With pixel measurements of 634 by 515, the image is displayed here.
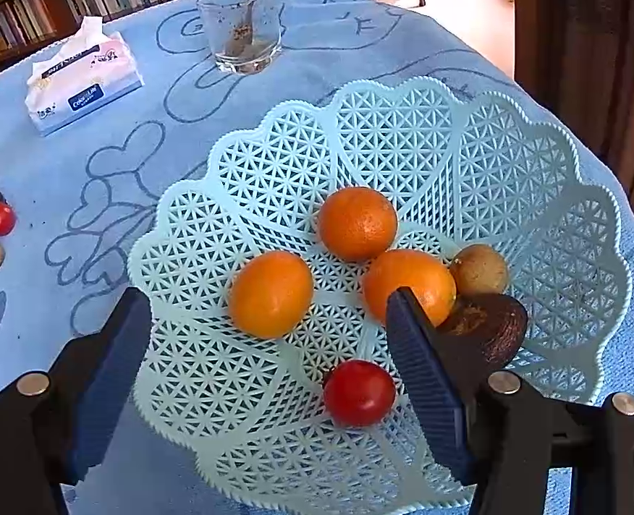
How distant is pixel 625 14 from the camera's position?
68.6 cm

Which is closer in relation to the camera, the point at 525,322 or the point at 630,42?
the point at 525,322

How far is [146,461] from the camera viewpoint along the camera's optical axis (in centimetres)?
18.4

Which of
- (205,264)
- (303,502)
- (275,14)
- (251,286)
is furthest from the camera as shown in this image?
(275,14)

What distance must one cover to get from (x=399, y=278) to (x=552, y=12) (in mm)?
977

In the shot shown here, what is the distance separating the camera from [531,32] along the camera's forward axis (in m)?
0.60

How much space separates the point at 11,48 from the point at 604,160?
2.26 m

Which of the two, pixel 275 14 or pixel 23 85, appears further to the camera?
pixel 23 85

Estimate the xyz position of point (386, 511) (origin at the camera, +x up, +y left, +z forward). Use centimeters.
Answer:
(-7.6, -2.2, 11.6)

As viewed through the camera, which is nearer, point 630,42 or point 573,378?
point 573,378

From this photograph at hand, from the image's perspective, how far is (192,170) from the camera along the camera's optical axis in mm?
312

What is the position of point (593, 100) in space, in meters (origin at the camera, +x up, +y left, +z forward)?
(0.345, -0.691, 0.888)

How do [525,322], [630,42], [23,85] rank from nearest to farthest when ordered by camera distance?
[525,322] → [23,85] → [630,42]

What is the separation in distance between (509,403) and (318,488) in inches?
3.45

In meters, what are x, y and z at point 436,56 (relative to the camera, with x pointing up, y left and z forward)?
(0.151, -0.097, 0.310)

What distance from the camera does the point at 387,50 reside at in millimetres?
350

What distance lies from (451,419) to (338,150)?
0.632ft

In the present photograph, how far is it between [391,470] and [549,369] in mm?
68

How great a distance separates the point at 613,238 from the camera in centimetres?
14.5

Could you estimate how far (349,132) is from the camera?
9.62 inches

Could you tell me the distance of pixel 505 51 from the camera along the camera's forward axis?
1.78 meters

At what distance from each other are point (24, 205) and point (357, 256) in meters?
0.29

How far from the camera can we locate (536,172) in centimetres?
19.2
